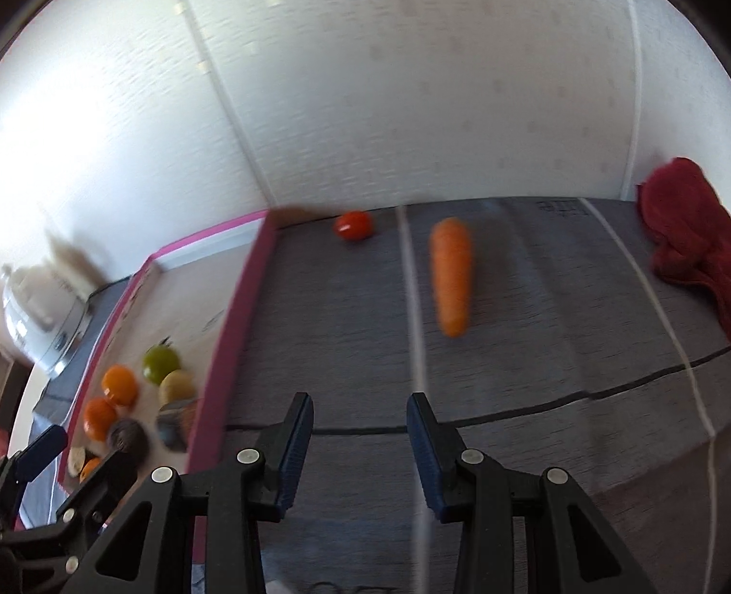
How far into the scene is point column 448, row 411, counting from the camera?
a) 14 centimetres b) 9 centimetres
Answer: a) 14 centimetres
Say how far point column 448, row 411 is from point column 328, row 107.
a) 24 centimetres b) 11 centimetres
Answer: a) 24 centimetres
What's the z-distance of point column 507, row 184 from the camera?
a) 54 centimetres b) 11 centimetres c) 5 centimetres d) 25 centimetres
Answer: d) 25 centimetres
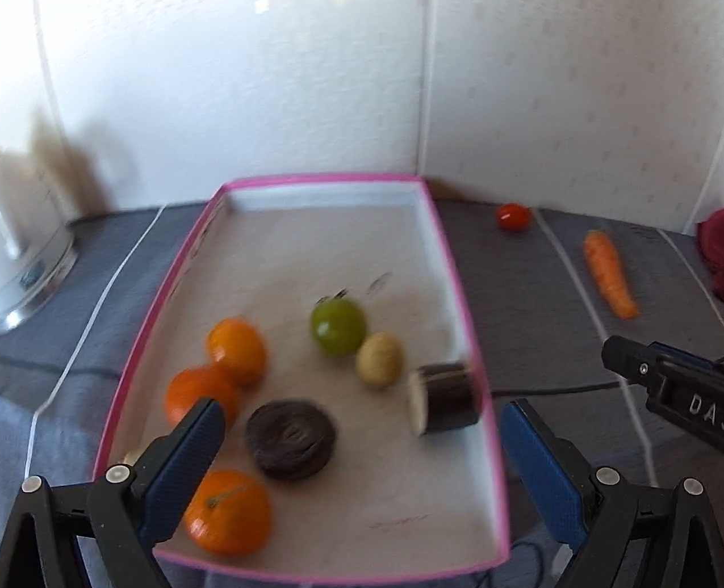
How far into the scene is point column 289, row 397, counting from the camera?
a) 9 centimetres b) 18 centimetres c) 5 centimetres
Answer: b) 18 centimetres
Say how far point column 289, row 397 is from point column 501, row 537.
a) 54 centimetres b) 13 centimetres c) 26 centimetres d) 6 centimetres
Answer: b) 13 centimetres
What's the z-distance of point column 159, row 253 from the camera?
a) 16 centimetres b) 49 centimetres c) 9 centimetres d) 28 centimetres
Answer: d) 28 centimetres
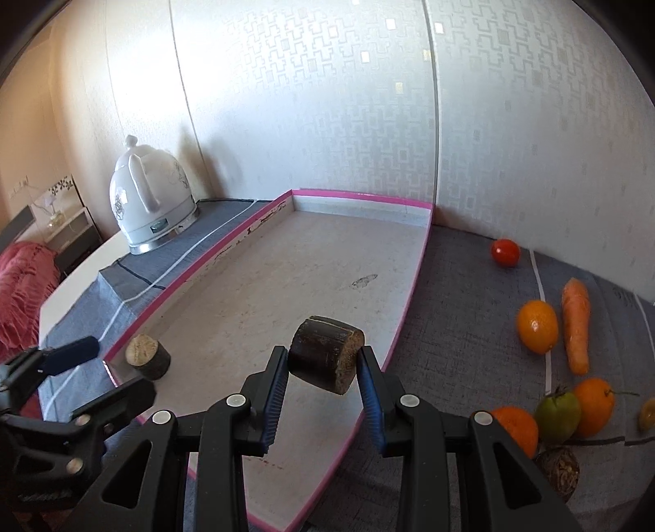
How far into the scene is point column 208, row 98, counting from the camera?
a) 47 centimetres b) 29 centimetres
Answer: b) 29 centimetres
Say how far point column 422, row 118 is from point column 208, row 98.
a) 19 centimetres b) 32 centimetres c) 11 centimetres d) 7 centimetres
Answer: b) 32 centimetres
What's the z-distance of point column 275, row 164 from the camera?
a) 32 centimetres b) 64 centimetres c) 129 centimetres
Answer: a) 32 centimetres
